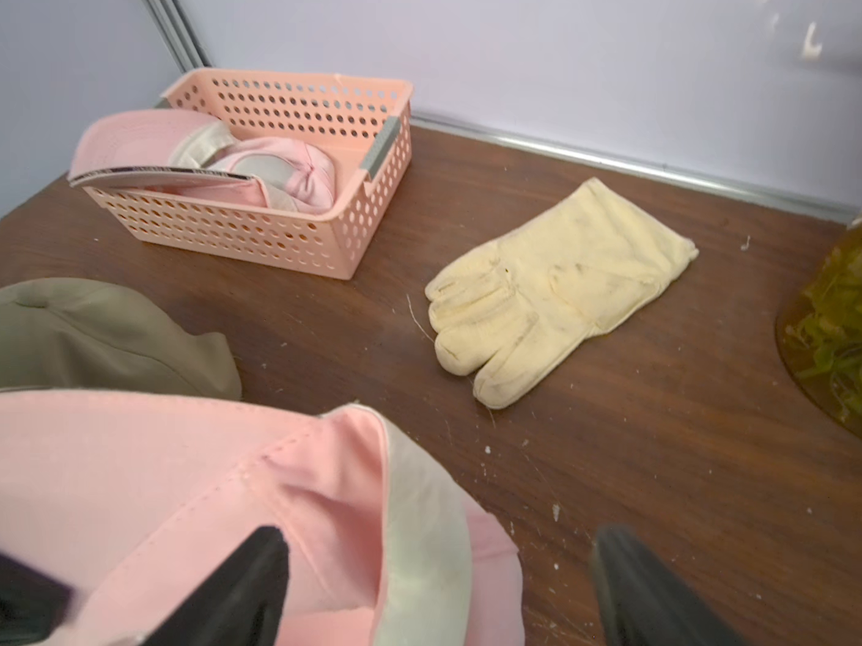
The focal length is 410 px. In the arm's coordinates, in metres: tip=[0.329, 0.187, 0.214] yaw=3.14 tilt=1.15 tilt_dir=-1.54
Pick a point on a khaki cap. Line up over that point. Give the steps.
Khaki cap: pixel (68, 338)
Going straight down, the gripper lands at: (449, 623)
Offset right in the image ≈ -0.235 m
Offset up in the image ≈ 0.132 m
Image right, in the arm's axes = (cos(yaw), sin(yaw)) = (cos(3.14), sin(3.14)) = (-1.000, 0.002)
Image up, in the arm's axes = (-sin(yaw), cos(yaw)) = (-0.002, -1.000)
Move = offset right · image right + offset up · image up = -0.235 · (-1.000, 0.002) + 0.132 · (-0.002, -1.000) = (0.235, -0.132) m
Target = tip + move = (0.329, 0.187) + (0.235, -0.132) = (0.564, 0.055) m
Length of the move = √(0.235² + (-0.132)²) = 0.270 m
Lined up already (within 0.02 m)? 0.270 ≥ 0.02, so no
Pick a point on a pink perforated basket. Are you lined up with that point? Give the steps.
Pink perforated basket: pixel (260, 237)
Going straight down, the gripper lands at: (449, 623)
Offset right in the image ≈ -0.162 m
Offset up in the image ≈ 0.270 m
Image right, in the arm's axes = (cos(yaw), sin(yaw)) = (cos(3.14), sin(3.14)) = (-1.000, 0.002)
Image up, in the arm's axes = (-sin(yaw), cos(yaw)) = (-0.002, -1.000)
Move = offset right · image right + offset up · image up = -0.162 · (-1.000, 0.002) + 0.270 · (-0.002, -1.000) = (0.161, -0.270) m
Target = tip + move = (0.329, 0.187) + (0.161, -0.270) = (0.490, -0.083) m
Length of the move = √(0.161² + (-0.270)²) = 0.314 m
Lined up (within 0.02 m)? 0.314 ≥ 0.02, so no
